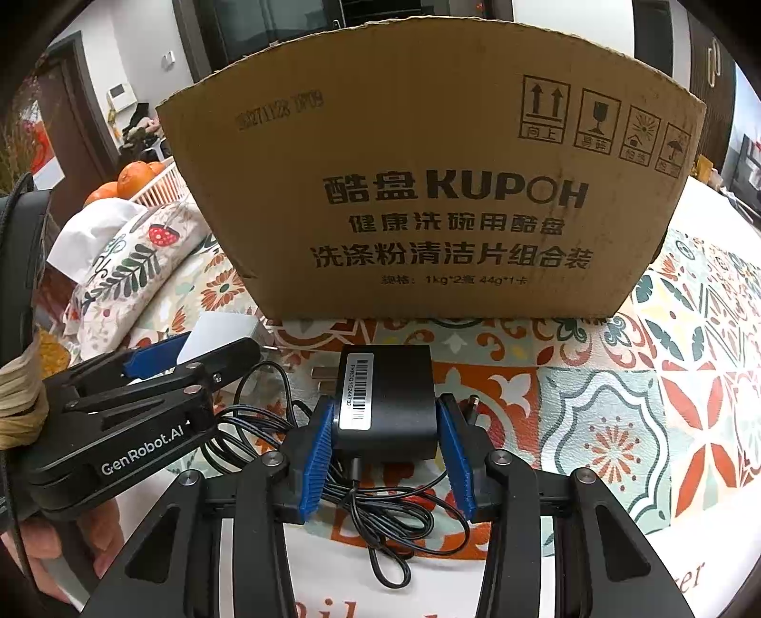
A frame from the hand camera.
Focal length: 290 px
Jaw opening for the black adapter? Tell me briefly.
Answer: Just about 0.038 m.
